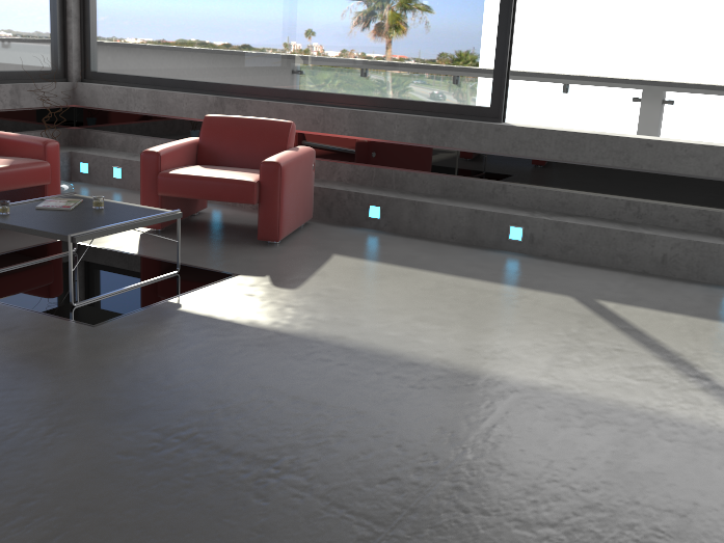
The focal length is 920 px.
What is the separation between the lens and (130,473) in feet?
11.3

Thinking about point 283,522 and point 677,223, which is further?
point 677,223

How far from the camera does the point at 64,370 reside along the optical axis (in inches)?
174

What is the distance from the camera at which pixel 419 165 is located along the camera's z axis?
8095 mm

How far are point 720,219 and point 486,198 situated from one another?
1.87 m

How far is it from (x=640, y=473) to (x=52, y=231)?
3.53m

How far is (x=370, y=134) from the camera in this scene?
825 cm

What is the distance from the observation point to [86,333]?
16.2ft

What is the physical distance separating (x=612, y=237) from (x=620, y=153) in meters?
0.72

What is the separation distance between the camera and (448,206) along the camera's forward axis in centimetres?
764

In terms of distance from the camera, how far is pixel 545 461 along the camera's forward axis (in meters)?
3.77

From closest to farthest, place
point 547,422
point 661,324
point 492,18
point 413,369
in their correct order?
point 547,422 → point 413,369 → point 661,324 → point 492,18

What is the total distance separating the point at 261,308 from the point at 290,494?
2290 mm

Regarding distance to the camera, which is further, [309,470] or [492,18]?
[492,18]

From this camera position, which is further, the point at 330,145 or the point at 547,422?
the point at 330,145

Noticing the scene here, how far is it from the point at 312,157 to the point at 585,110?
349cm

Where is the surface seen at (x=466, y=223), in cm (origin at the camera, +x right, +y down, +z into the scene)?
(86, -39, 759)

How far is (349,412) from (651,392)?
61.5 inches

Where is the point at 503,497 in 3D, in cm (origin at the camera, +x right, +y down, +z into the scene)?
(53, 85, 345)

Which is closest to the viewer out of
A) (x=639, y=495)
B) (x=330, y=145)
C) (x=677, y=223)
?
(x=639, y=495)

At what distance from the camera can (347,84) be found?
8.47 meters

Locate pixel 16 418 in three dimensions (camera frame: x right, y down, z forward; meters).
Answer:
(-1.46, 0.62, 3.85)

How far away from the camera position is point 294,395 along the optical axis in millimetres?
4286
